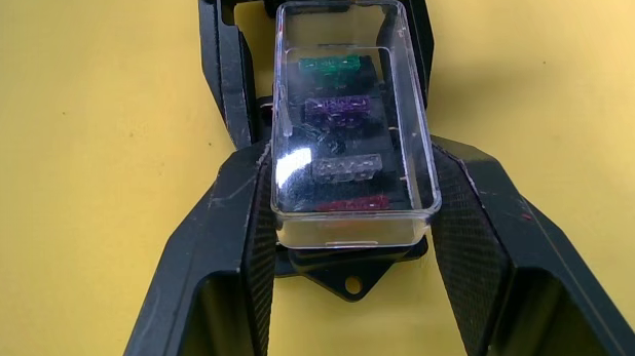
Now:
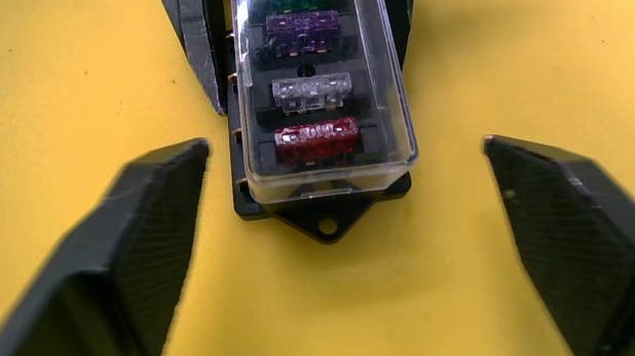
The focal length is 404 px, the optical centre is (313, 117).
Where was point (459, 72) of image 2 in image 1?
[470, 140]
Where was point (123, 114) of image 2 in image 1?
[166, 176]
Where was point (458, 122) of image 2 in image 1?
hidden
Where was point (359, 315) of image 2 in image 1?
out of view
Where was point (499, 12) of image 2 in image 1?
[506, 83]
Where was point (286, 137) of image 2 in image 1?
moved
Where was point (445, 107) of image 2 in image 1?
hidden
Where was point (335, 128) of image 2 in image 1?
moved
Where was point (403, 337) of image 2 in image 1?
out of view
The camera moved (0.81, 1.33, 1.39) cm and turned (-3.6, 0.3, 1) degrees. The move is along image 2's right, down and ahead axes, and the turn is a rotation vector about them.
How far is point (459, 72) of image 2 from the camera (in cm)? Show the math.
Same point in image 1: (470, 140)
Lens distortion: small
Without the rotation = (470, 140) rotated by (3.6, -0.3, -1) degrees = (468, 112)
Parallax in y = 112 - 72 = 40 px
Pixels from centre = 112 - 117 = -5 px
Depth = (focal length · move down - pixels from centre · move ahead) / parallax = (404 · 1.33 - (-5) · 1.39) / 40 = (537.32 - (-6.95)) / 40 = 544.27 / 40 = 13.6 cm
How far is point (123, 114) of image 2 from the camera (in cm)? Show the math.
Same point in image 1: (166, 176)
Lens distortion: small
Without the rotation = (166, 176) rotated by (3.6, -0.3, -1) degrees = (166, 153)
Parallax in x = 166 - 123 = 43 px
Pixels from centre = 166 - 313 = -147 px
Depth = (focal length · move right - pixels from centre · move ahead) / parallax = (404 · 0.81 - (-147) · 1.39) / 43 = (327.24 - (-204.33)) / 43 = 531.57 / 43 = 12.4 cm
